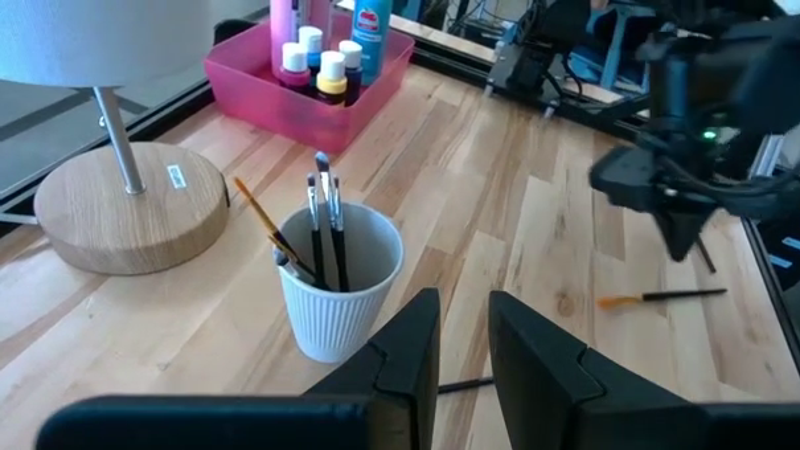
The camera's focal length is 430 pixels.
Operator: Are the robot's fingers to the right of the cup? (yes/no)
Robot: yes
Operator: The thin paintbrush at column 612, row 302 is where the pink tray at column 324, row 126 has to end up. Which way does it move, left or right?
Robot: right
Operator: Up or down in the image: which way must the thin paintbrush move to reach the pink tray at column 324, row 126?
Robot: up
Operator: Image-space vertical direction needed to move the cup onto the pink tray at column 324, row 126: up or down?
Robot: up
